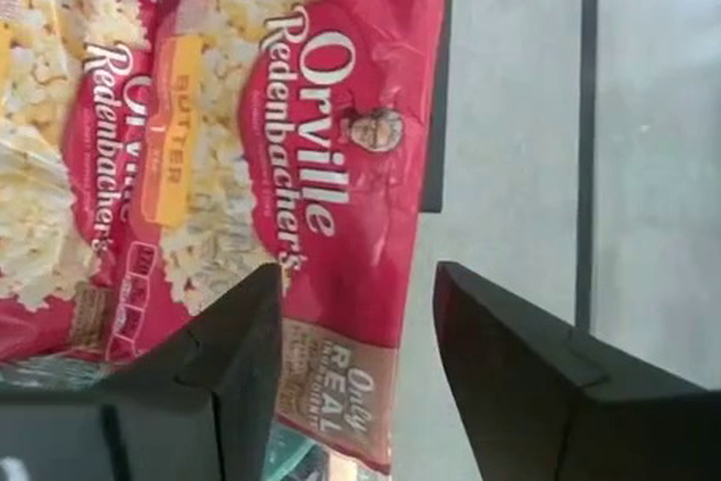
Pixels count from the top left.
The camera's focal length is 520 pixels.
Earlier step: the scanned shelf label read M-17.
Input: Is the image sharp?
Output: It is a bit soft, but the large lettering is still readable.
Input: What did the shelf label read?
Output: The shelf label read M-17.
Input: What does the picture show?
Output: A dark two-fingered gripper is over red Orville Redenbacher's butter popcorn packages beside a pale grey surface with dark strips.
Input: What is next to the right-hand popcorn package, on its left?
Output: Another red popcorn package is next to it.
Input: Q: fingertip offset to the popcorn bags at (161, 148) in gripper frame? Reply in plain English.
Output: The gripper-frame move from the fingertips to the popcorn bags at (161, 148) is 5.8 cm left, 1.3 cm up and 6.2 cm forward.
